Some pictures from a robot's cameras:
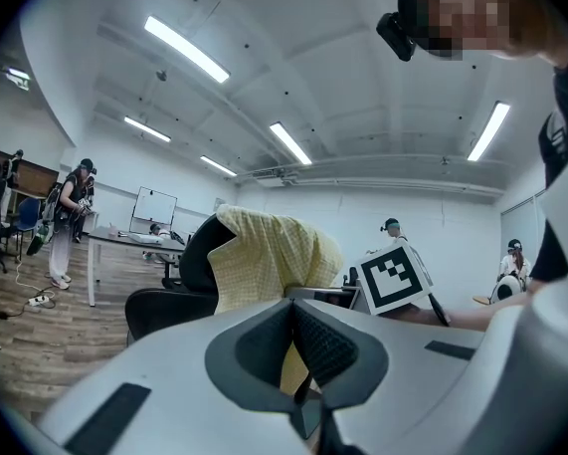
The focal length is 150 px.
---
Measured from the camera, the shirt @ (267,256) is 0.23 m away.
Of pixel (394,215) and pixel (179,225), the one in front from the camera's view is pixel (394,215).
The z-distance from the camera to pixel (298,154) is 2.99 m.
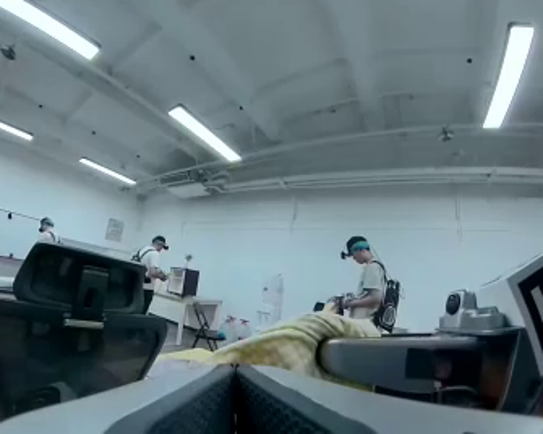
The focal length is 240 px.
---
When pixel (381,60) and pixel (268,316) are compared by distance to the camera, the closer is pixel (381,60).
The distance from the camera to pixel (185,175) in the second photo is 4.81 m.
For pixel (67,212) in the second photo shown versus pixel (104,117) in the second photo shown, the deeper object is pixel (67,212) in the second photo shown.
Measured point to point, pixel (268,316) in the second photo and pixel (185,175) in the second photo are 3.21 m apart.
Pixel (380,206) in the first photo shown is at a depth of 3.42 m.
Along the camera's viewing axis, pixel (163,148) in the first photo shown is 3.75 m out.
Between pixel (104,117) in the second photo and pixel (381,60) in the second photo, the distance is 4.48 m.
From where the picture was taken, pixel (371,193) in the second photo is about 4.05 m away.
